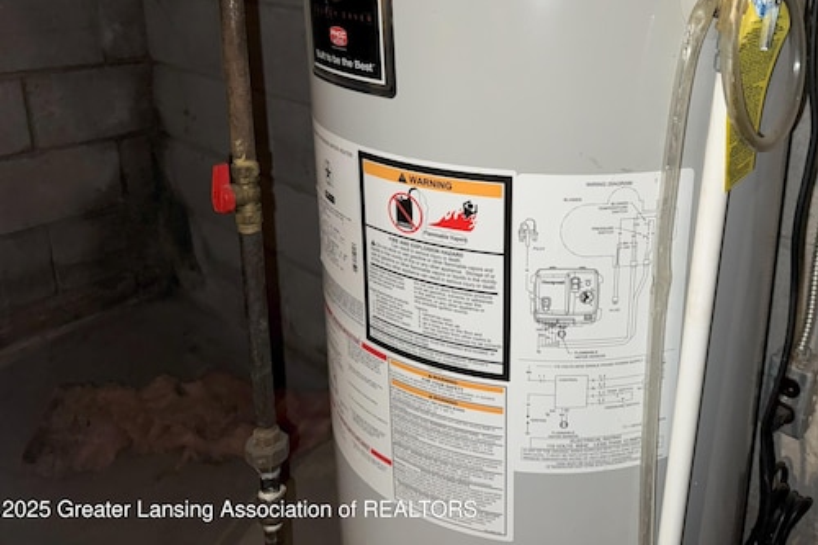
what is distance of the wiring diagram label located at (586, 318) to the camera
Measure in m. approximately 1.005 m
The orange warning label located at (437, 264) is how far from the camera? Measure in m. approximately 1.021 m
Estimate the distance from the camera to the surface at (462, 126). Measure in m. approximately 0.974 m
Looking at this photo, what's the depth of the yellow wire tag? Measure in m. approximately 0.965 m
